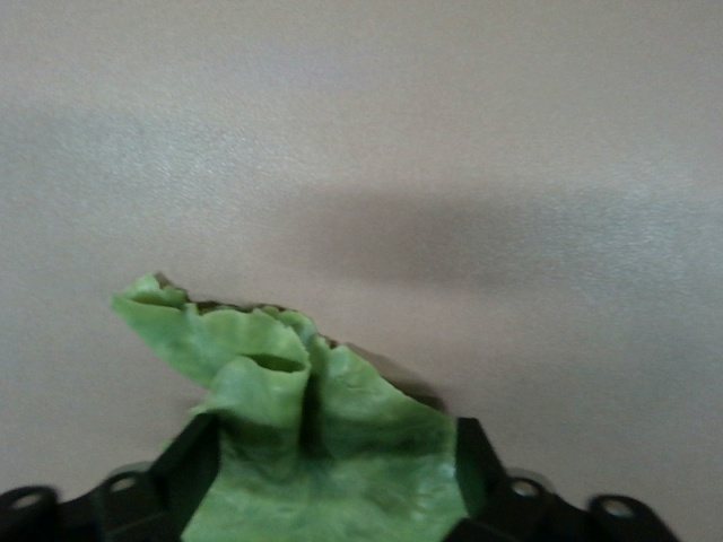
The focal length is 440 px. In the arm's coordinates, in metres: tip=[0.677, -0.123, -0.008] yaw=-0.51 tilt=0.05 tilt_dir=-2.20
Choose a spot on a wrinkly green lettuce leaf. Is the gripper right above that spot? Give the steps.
Wrinkly green lettuce leaf: pixel (334, 456)
Spot straight below the gripper: (337, 441)
Error right in the picture ≈ 0.000 m
Error up in the picture ≈ 0.002 m
Picture right, in the arm's axes = (cos(yaw), sin(yaw)) = (cos(-0.51), sin(-0.51)) = (0.873, -0.488)
Picture up, in the arm's axes = (-sin(yaw), cos(yaw)) = (0.488, 0.873)
Move = error right * picture right + error up * picture up = 0.000 * (0.873, -0.488) + 0.002 * (0.488, 0.873) = (0.001, 0.002) m
New position = tip + move = (0.677, -0.123) + (0.001, 0.002) = (0.678, -0.121) m
Length of the move = sqrt(0.001^2 + 0.002^2) = 0.002 m
Lined up (within 0.02 m)? 0.002 < 0.02, so yes
